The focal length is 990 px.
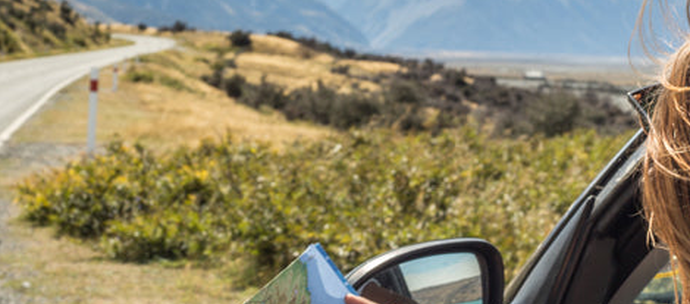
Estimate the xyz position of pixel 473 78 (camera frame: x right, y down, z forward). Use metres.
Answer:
(7.03, -4.03, 54.60)

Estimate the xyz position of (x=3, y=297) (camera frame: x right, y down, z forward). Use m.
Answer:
(-2.15, 0.91, 6.11)

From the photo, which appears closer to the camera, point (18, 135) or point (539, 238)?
point (539, 238)

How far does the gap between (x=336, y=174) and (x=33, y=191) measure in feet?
9.44

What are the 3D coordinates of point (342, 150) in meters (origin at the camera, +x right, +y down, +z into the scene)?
(-0.02, -0.01, 8.89)

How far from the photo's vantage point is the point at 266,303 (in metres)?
1.55

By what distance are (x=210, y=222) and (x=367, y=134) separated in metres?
3.06

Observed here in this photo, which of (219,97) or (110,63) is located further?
(110,63)

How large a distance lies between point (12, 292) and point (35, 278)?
415mm

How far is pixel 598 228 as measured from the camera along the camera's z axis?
198 cm

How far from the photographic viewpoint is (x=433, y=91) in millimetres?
39691

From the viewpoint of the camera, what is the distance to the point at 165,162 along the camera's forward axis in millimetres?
9193

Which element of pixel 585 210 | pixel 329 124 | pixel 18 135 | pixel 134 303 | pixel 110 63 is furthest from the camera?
pixel 110 63

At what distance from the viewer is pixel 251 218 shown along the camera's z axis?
6949 mm

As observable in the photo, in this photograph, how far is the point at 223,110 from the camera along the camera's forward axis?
83.2ft

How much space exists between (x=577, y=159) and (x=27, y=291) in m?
5.67

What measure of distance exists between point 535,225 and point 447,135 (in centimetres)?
405

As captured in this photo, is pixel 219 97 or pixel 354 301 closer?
pixel 354 301

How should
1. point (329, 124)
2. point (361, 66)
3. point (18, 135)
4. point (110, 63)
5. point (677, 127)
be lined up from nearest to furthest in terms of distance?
point (677, 127) < point (18, 135) < point (329, 124) < point (110, 63) < point (361, 66)

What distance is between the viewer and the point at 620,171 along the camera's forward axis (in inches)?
76.2

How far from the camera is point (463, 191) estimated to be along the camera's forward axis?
303 inches

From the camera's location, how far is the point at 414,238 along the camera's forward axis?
6.23 meters

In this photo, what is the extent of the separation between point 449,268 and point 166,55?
5559 cm
